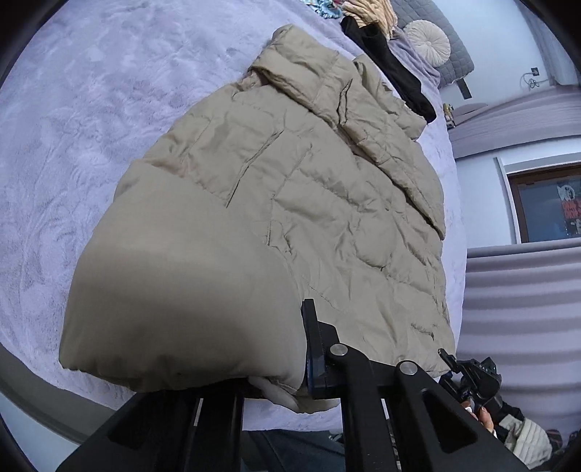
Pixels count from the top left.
1. Is the surface at (352, 179) set back farther from the camera than the beige puffer jacket at pixel (290, 203)? Write 1 for yes and 0 for no.
1
2. Is the surface at (406, 373) set back farther from the camera than the surface at (396, 86)? Write 1 for yes and 0 for no.
0
3. Is the surface at (268, 174) set back farther from the camera than the surface at (356, 143)? Write 1 for yes and 0 for no.
0
4. Is the surface at (313, 227) set back farther from the camera than the surface at (417, 268)? Write 1 for yes and 0 for no.
0
5. What is the distance between the surface at (268, 174) and the beige puffer jacket at pixel (290, 203), measured point to point? Answer in a sentence.
The estimated distance from the beige puffer jacket at pixel (290, 203) to the surface at (268, 174) is 3 cm.
6. Please determine how far apart the surface at (406, 373) and the surface at (313, 227) are. Answer in a sentence.
The vector from the surface at (406, 373) to the surface at (313, 227) has a length of 16 cm.
7. Give the 3D distance separating the surface at (356, 143) and the surface at (352, 179). Answer in a sentence.
Taking depth into account, the surface at (356, 143) and the surface at (352, 179) are 9 cm apart.
